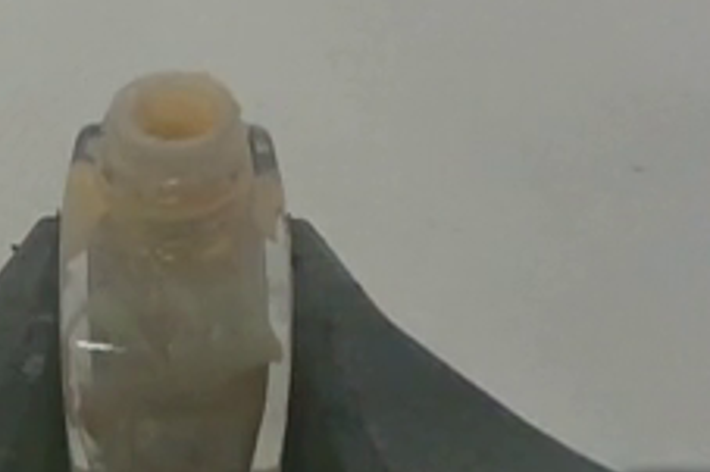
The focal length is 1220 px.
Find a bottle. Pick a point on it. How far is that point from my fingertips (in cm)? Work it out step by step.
Where the fingertips would meet: at (180, 250), depth ~ 14.9 cm
Bottle: at (176, 248), depth ~ 10.8 cm
Forward = object depth - fingertip depth = 10.8 - 14.9 = -4.1 cm
Right of the fingertips ~ 0.0 cm
Down from the fingertips ~ -0.5 cm
Distance = sqrt(forward**2 + right**2 + down**2) = sqrt((-4.1)**2 + 0.0**2 + (-0.5)**2) = 4.1 cm
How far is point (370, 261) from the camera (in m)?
0.36
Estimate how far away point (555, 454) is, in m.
0.08
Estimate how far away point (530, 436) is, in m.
0.09
